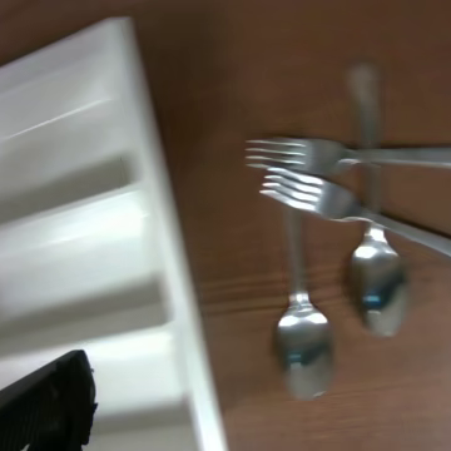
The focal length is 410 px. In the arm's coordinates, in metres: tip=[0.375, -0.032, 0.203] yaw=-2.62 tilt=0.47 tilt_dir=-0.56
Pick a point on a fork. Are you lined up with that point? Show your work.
Fork: pixel (303, 192)
Spot straight below the gripper: (343, 266)
Error right in the image ~ -0.030 m
Error up in the image ~ 0.056 m
Image right, in the arm's axes = (cos(yaw), sin(yaw)) = (cos(-2.62), sin(-2.62)) = (-0.867, -0.498)
Image up, in the arm's axes = (-sin(yaw), cos(yaw)) = (0.498, -0.867)
Move = error right * image right + error up * image up = -0.030 * (-0.867, -0.498) + 0.056 * (0.498, -0.867) = (0.054, -0.034) m
New position = tip + move = (0.375, -0.032) + (0.054, -0.034) = (0.429, -0.066) m
Distance to move = sqrt(0.054**2 + (-0.034)**2) = 0.064 m
Lined up (within 0.02 m)? 0.064 >= 0.02, so no
